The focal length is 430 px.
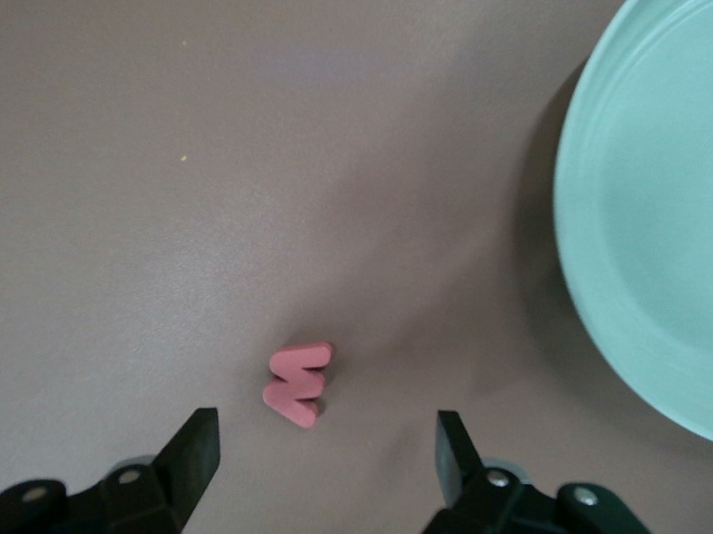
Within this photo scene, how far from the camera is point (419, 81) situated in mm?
171

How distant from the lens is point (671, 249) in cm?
17.1

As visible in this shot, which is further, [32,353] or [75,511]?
[32,353]

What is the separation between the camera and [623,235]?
16.9 centimetres

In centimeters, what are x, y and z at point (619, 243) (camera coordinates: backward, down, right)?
(-16.9, -1.0, 10.3)

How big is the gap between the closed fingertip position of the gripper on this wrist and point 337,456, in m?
0.034

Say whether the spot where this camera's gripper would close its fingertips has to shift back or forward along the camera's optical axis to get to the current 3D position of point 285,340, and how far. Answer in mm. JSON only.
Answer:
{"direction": "forward", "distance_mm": 20}

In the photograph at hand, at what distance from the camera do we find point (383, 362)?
0.603 ft

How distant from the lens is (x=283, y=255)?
0.591 ft

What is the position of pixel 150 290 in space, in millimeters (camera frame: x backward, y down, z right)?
(-184, 10, -89)

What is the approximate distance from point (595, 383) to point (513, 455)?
47 mm

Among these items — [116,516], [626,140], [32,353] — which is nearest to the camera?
[116,516]

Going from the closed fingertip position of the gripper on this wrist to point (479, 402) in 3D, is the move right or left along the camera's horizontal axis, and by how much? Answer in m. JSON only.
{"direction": "right", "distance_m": 0.062}

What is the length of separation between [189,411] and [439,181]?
146 millimetres

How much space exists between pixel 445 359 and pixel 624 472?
3.66 inches

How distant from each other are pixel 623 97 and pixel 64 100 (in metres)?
0.223

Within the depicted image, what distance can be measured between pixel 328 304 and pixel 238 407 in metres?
0.061

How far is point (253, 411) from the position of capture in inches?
7.40

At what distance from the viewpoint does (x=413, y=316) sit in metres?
0.181

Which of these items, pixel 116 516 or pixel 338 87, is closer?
pixel 116 516

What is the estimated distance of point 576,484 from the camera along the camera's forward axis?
10.4 centimetres

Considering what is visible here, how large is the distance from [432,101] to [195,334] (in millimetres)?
138

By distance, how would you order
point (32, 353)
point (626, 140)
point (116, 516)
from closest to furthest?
1. point (116, 516)
2. point (626, 140)
3. point (32, 353)

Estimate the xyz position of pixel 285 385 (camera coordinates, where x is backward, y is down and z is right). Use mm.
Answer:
(-180, 49, -31)

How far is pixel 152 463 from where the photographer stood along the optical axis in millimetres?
116

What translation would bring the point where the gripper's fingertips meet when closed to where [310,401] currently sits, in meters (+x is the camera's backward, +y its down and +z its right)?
(-0.022, -0.003, -0.010)
